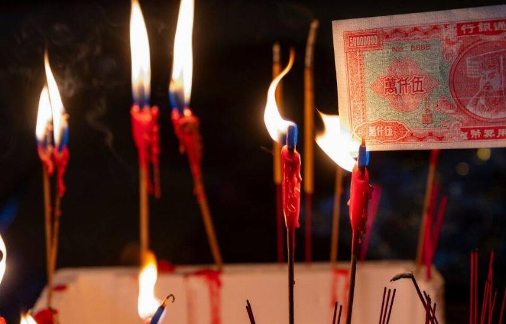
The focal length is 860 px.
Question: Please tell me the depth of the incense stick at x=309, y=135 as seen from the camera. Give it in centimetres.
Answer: 87.9 cm

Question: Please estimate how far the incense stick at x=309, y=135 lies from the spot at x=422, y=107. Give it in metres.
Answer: 0.347 m

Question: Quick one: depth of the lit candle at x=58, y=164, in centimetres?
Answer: 71.7 cm

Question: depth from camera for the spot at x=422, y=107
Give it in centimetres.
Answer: 53.5 cm

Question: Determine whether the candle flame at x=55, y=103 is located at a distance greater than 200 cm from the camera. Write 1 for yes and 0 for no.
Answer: 0

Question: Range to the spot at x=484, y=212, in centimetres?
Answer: 90.0 cm

